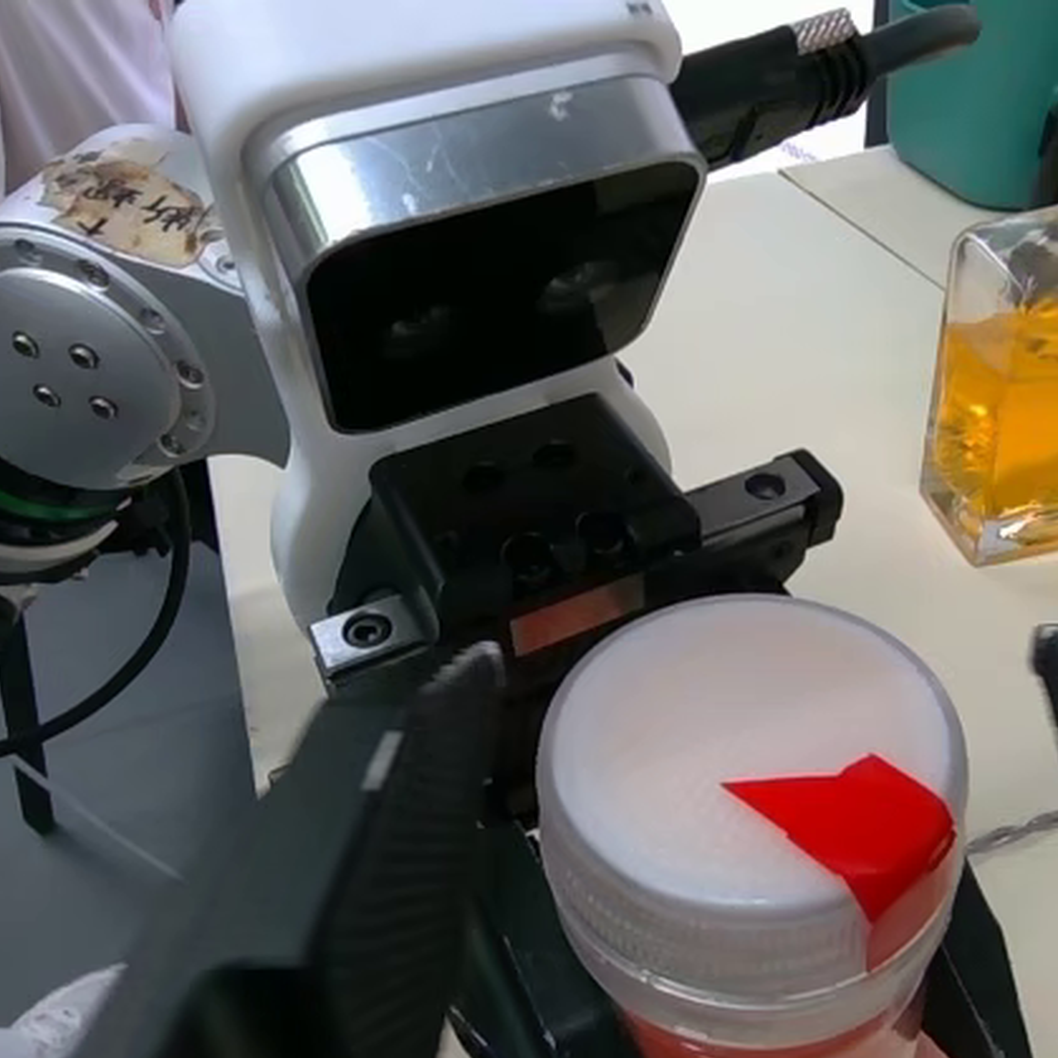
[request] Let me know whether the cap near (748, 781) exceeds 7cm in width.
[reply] No.
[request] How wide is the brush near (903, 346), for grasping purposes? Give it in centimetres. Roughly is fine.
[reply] I can't see the brush here.
